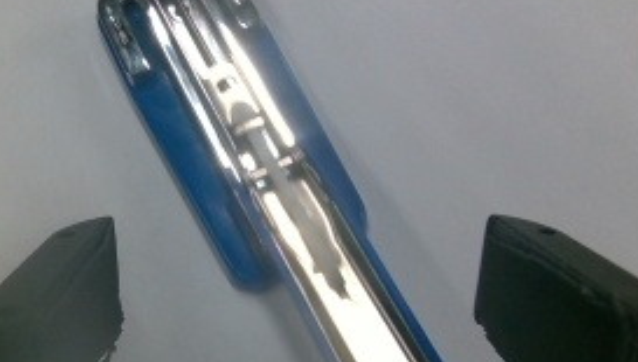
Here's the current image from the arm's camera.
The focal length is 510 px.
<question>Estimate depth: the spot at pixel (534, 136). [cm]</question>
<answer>18.4</answer>
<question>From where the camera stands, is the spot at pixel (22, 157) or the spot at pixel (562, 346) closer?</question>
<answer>spot at pixel (562, 346)</answer>
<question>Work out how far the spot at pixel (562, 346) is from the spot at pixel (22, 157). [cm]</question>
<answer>17.7</answer>
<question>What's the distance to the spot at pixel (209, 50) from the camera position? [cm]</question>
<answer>16.0</answer>
